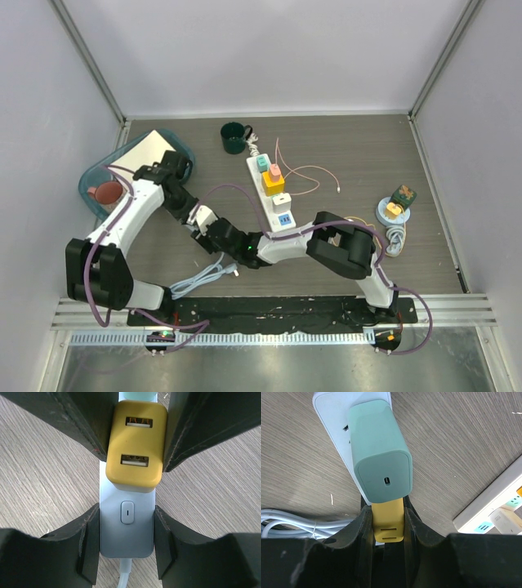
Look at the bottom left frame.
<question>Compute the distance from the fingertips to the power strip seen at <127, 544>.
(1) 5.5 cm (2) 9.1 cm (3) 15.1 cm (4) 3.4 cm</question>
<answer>(4) 3.4 cm</answer>
